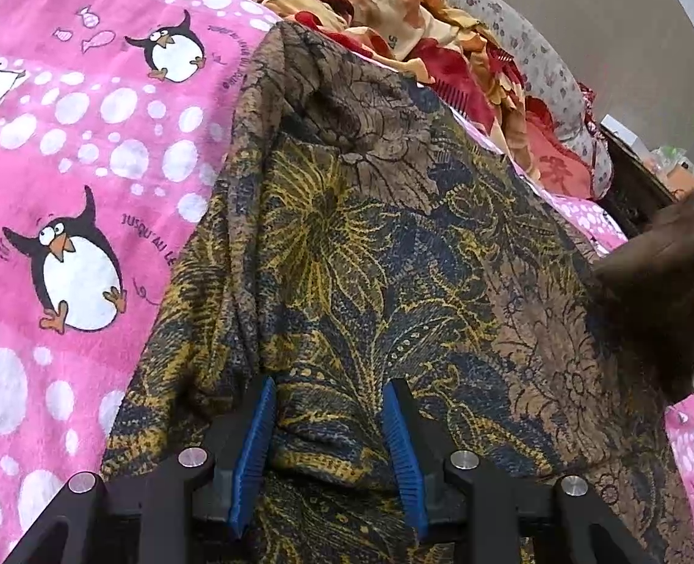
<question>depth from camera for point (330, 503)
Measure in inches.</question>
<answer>Depth: 3.9 in.</answer>
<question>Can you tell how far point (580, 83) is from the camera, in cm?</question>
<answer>I'd estimate 98.7 cm.</answer>
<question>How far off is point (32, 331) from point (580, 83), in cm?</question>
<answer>The distance is about 146.5 cm.</answer>
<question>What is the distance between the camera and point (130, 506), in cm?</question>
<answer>5.9 cm.</answer>
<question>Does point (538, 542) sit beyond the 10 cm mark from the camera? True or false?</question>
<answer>false</answer>
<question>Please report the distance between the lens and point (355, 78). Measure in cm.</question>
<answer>20.9 cm from the camera.</answer>
